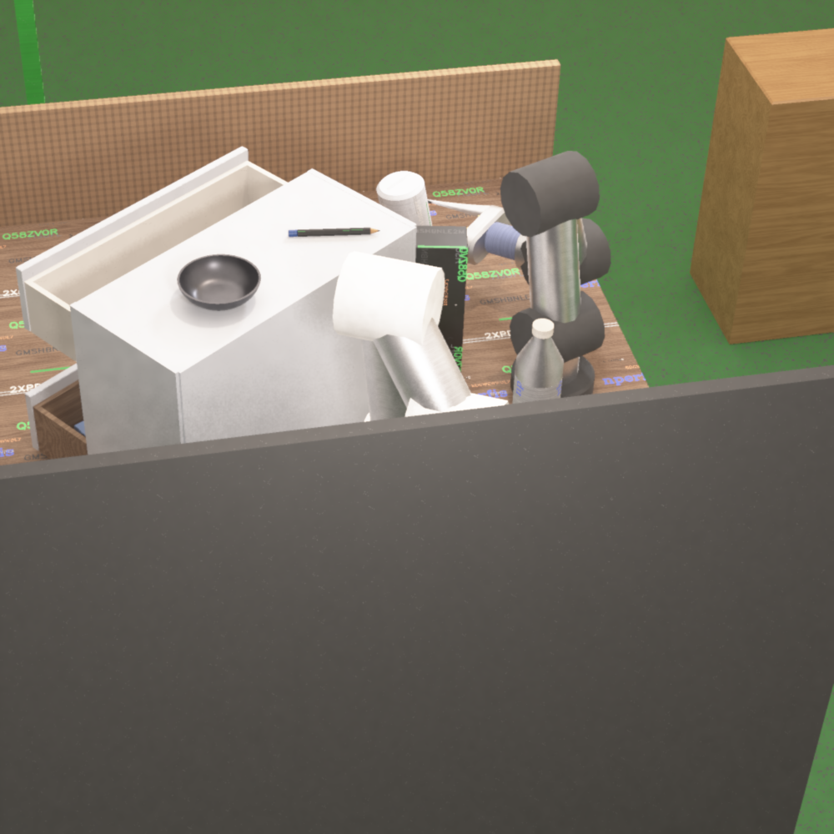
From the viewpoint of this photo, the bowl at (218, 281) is 7.8 feet away.
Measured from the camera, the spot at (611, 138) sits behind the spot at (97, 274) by 7.2 feet.
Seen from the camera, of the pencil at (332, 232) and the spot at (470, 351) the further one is the spot at (470, 351).
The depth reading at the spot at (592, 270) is 9.2 feet.
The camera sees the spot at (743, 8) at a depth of 17.3 feet.
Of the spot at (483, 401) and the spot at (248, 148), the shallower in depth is the spot at (483, 401).
